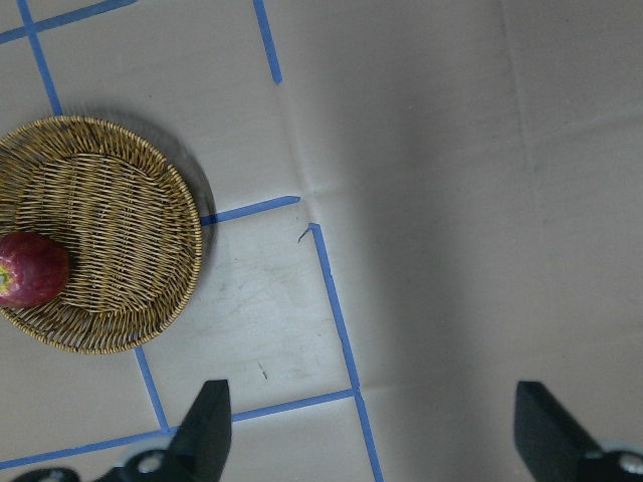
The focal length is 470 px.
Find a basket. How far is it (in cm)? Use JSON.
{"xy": [112, 232], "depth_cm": 49.5}
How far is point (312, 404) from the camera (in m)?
0.551
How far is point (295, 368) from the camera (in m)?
0.541
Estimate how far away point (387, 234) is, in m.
0.512
